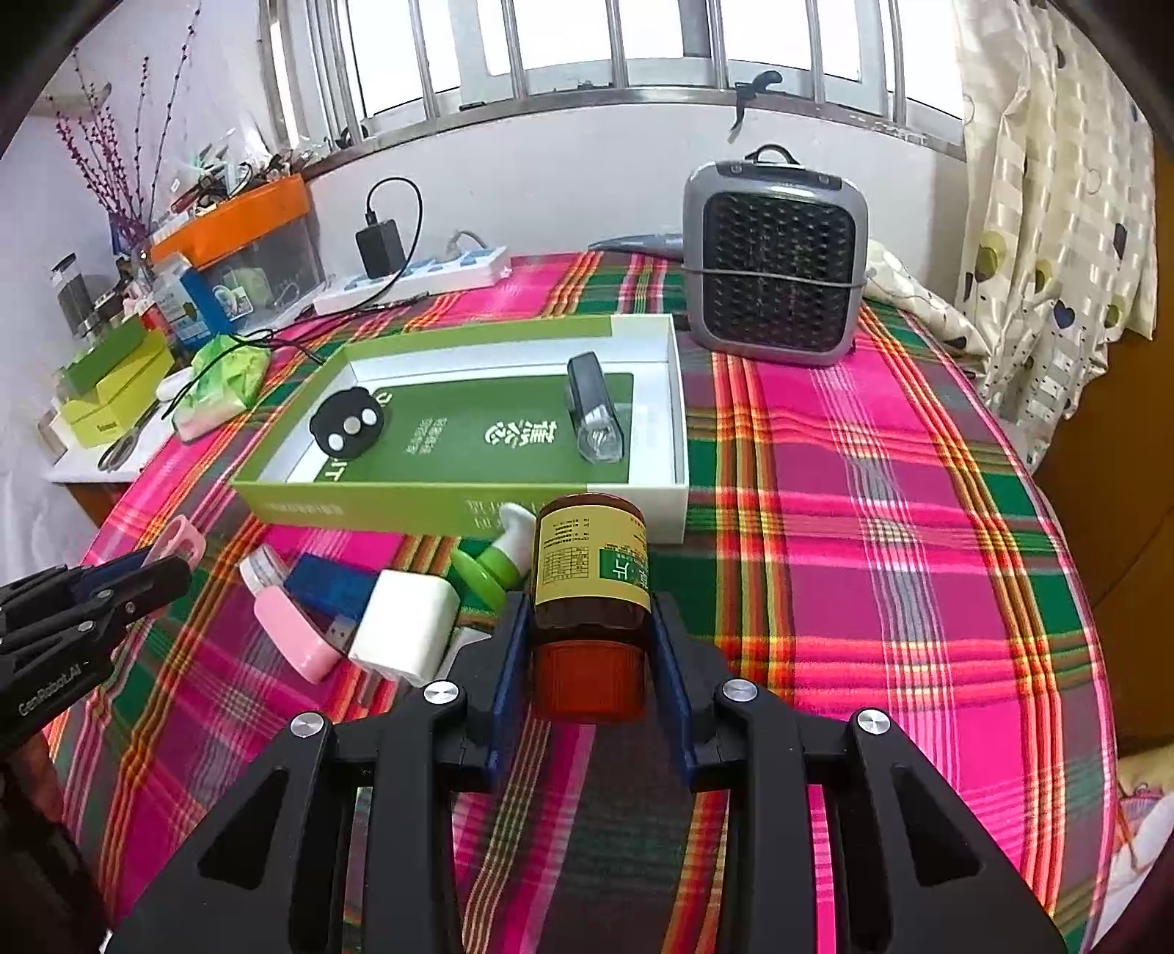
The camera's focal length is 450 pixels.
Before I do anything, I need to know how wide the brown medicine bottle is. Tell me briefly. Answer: About 27 mm, judging by the image.
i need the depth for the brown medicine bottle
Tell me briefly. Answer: 101 mm.
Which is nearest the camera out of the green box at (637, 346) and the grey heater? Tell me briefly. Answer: Pretty sure it's the grey heater.
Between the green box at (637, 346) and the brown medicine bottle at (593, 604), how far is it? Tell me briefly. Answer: Straight line: 212 mm.
